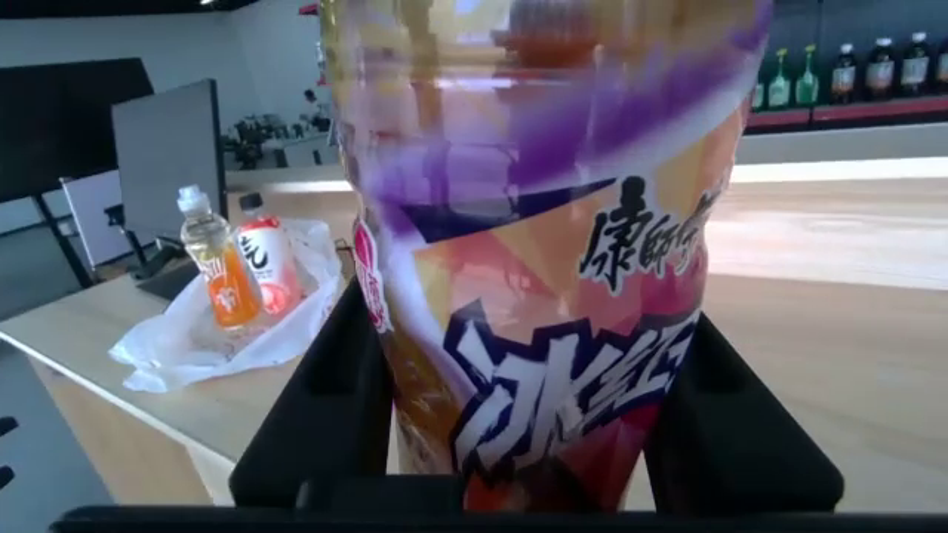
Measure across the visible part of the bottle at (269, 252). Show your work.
Physical size: about 5.8 cm
Edge pixels: (247, 261), (289, 246)
Size in the image = sqrt((289 - 247)^2 + (261 - 246)^2) = 45 px
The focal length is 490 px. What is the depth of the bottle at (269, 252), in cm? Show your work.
Distance from the camera = focal length * physical size / size in the image = 490 * 5.8 / 45 = 63.2 cm
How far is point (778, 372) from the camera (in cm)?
43.5
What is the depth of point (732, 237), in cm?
57.9
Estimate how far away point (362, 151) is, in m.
0.068
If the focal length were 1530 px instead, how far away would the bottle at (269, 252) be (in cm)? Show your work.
Distance from the camera = focal length * physical size / size in the image = 1530 * 5.8 / 45 = 197.2 cm
